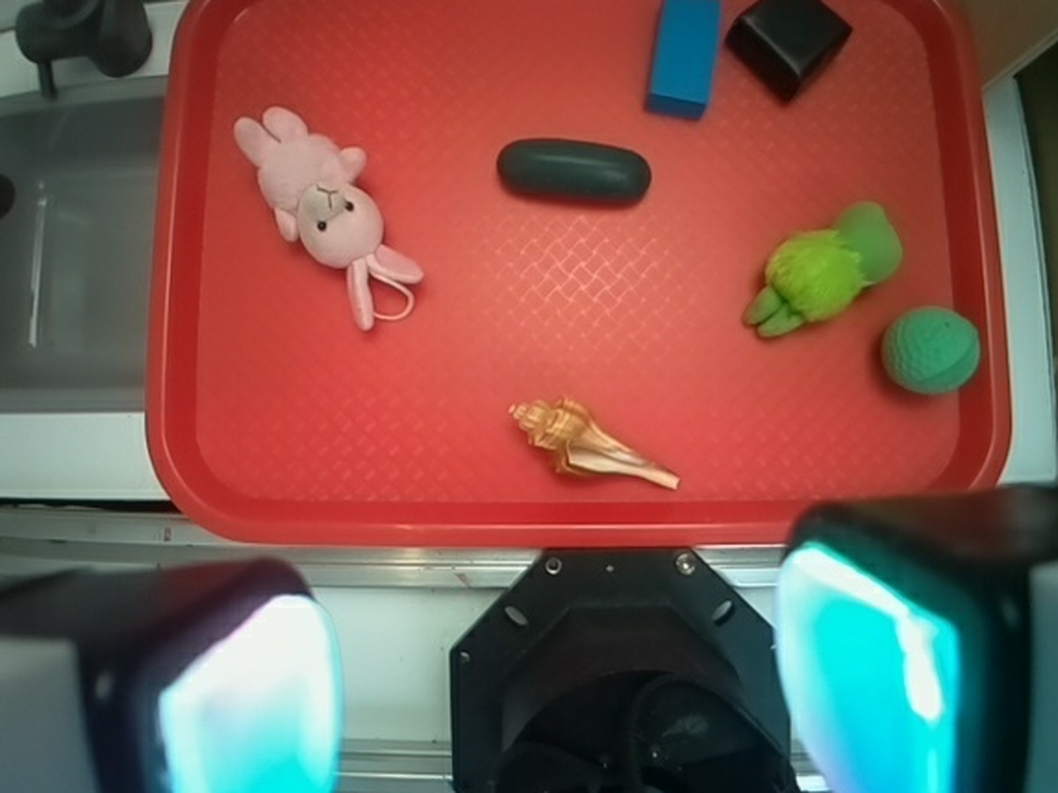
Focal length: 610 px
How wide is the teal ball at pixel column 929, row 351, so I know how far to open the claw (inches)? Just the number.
1.6

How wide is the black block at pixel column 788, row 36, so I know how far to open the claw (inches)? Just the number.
1.8

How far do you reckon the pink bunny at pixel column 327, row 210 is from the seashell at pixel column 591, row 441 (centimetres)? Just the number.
15.1

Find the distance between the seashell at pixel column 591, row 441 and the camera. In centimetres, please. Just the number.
27.0

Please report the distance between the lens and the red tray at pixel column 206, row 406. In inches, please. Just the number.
11.3

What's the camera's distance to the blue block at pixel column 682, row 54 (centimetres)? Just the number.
28.9

